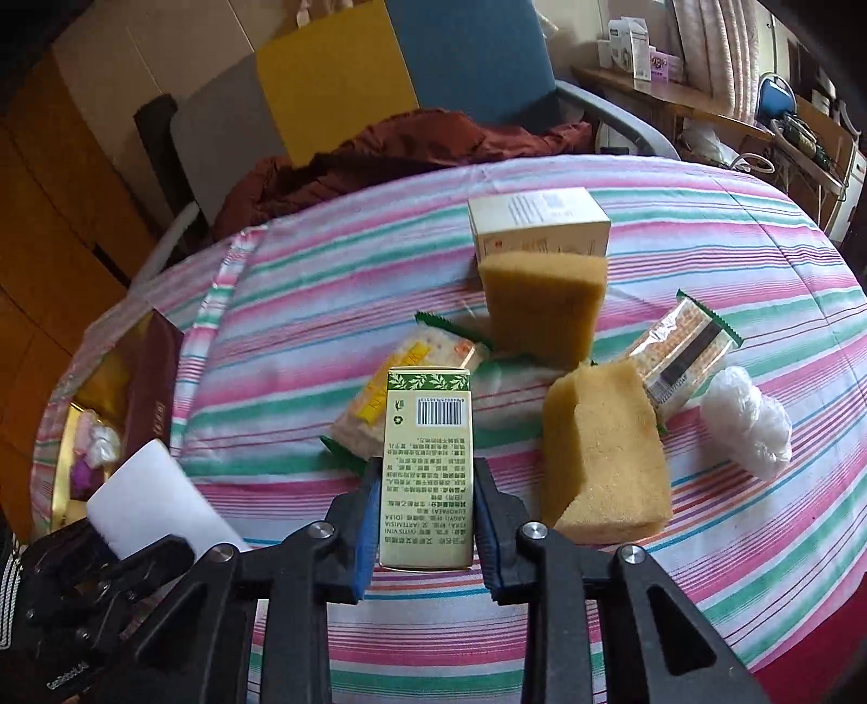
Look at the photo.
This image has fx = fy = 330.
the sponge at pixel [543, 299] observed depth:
0.170 m.
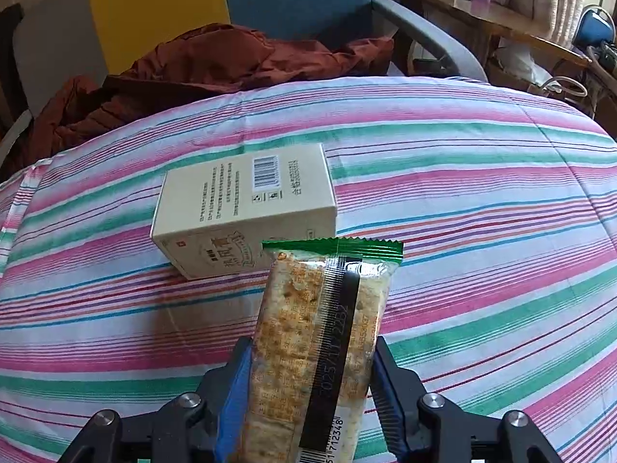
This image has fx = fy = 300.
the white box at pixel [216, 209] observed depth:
0.144 m.
